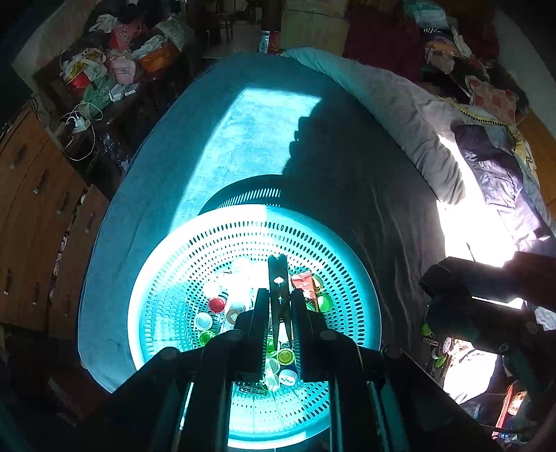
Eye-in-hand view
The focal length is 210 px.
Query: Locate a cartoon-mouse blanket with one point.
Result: This image doesn't seem to have a cartoon-mouse blanket in it.
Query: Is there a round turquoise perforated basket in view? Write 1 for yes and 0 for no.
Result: 1
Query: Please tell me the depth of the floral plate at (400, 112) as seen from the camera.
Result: I'd need a view that shows the floral plate, and this one doesn't.
